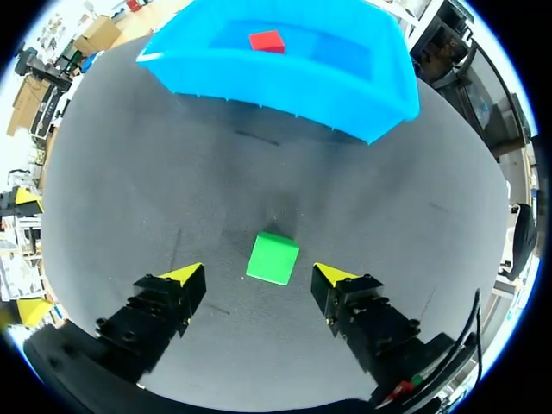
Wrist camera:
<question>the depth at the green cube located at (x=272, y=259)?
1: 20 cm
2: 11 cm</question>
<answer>2</answer>
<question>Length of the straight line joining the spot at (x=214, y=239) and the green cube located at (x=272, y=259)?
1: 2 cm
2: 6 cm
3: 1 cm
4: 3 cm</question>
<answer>2</answer>
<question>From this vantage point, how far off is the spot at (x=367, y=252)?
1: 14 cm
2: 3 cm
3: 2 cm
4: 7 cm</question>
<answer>1</answer>
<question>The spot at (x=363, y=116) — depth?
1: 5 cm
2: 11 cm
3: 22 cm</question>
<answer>2</answer>
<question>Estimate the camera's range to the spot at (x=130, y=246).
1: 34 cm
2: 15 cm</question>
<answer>2</answer>
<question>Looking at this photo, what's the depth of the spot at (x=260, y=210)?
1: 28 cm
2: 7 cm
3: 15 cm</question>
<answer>3</answer>
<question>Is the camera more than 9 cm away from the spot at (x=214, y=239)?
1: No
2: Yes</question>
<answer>2</answer>
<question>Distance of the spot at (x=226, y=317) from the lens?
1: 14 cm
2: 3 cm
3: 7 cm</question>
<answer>1</answer>
